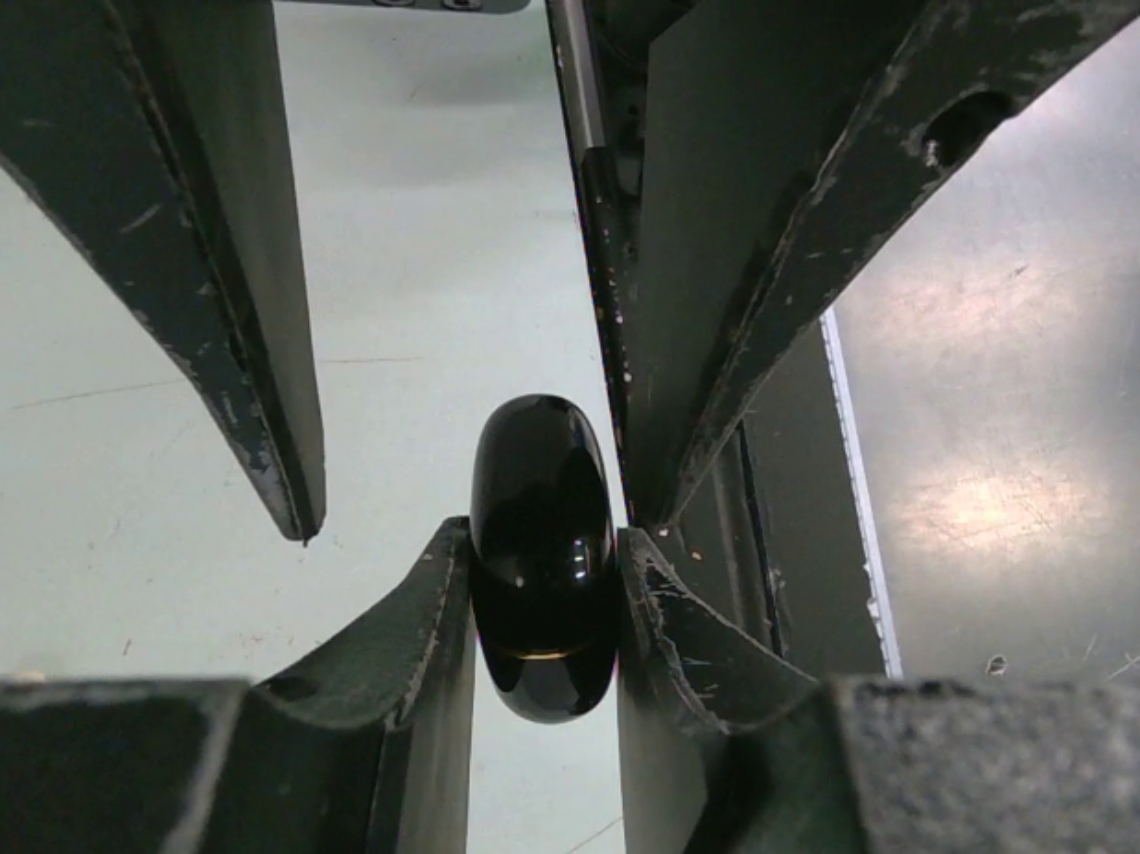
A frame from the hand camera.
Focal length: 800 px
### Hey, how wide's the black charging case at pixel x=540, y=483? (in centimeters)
2 cm.

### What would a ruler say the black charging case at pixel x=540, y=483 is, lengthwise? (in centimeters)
5 cm.

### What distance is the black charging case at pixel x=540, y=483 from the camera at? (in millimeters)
125 mm.

